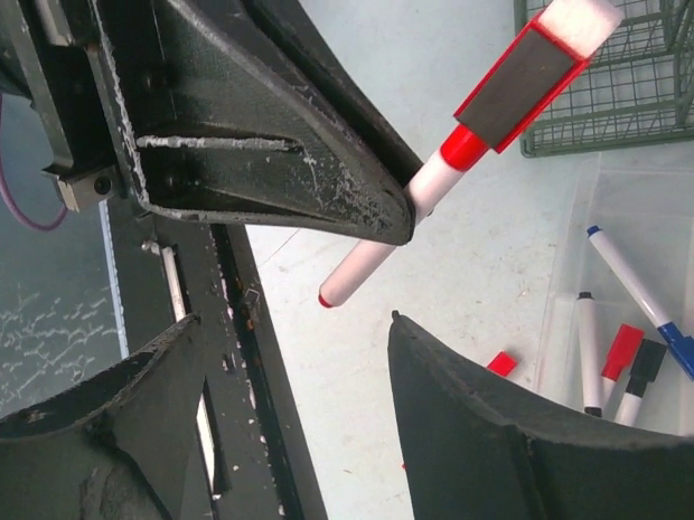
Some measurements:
Is the Euclidean distance from the gripper fingertips to the blue marker at (687, 352) at most 0.1 meters?
A. No B. Yes

A

Where the red marker at (546, 56) is the reference, is the blue marker at (687, 352) right or left of it in the photo?
A. right B. left

A

In the camera image, is the red marker at (546, 56) up or down from the blue marker at (687, 352)?
A. down B. up

B

To reach where the red marker at (546, 56) sits, must the blue marker at (687, 352) move closer to the camera or farther from the camera?
A. farther B. closer

B

